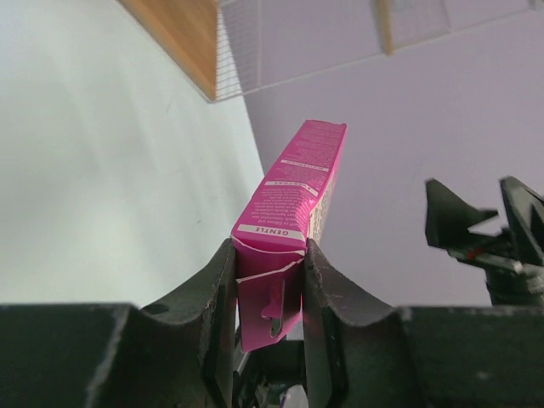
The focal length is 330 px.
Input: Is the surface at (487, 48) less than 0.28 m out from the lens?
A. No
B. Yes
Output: A. No
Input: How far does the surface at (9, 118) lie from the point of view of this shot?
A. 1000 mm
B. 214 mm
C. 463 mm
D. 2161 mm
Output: B. 214 mm
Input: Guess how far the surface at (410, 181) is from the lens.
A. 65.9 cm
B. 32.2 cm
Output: A. 65.9 cm
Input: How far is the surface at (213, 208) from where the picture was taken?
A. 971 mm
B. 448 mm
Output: B. 448 mm
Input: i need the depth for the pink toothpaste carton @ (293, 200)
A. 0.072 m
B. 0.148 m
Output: B. 0.148 m
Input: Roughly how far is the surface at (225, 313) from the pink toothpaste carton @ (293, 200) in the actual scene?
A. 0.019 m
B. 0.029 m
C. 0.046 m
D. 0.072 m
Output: D. 0.072 m
